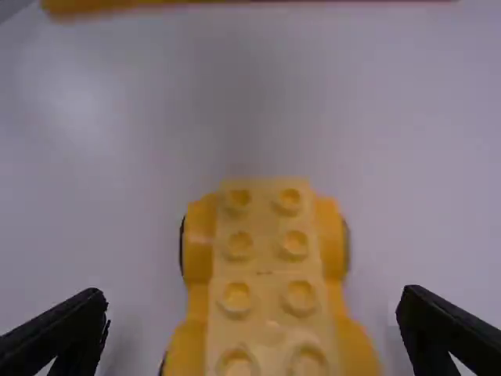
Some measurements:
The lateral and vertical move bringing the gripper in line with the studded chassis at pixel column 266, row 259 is 0.4 cm to the right and 1.5 cm up.
